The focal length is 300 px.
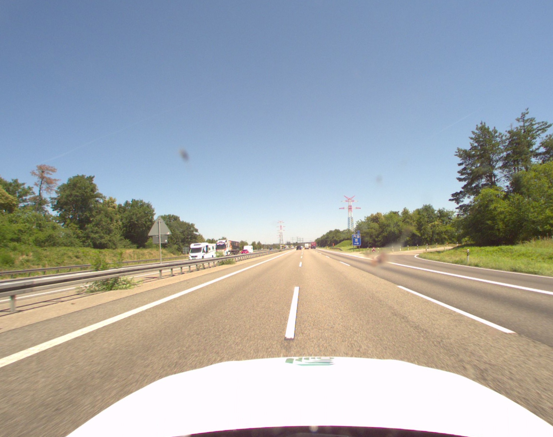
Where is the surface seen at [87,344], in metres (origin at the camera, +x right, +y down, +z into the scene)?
(-3.01, 2.02, 5.03)

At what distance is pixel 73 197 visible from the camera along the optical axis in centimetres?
7141

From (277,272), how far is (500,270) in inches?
483

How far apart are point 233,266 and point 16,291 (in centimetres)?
1644

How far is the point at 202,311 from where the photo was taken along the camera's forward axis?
7.30m

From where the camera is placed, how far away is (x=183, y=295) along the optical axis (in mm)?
9698

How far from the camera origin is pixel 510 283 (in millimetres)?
10059

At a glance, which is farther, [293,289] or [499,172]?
[499,172]

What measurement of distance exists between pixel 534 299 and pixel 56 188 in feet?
306

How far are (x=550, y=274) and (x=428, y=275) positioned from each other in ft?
17.7

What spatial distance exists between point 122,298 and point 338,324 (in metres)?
7.11

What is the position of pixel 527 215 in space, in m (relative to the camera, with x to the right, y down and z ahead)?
(30.41, -0.38, 33.57)

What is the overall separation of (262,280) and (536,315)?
983 centimetres

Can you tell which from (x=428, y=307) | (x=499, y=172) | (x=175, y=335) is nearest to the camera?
(x=175, y=335)

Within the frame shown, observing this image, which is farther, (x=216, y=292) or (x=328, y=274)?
(x=328, y=274)

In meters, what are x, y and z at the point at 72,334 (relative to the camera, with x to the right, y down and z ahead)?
(-3.54, 2.02, 5.51)

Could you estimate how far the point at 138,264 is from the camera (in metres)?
15.1

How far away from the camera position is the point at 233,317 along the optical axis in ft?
21.0

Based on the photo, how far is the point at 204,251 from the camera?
4756cm

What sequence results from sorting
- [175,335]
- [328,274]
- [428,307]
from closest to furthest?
[175,335] < [428,307] < [328,274]

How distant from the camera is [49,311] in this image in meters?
7.78

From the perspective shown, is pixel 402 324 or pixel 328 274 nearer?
pixel 402 324

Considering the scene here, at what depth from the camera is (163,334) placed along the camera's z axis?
538 centimetres
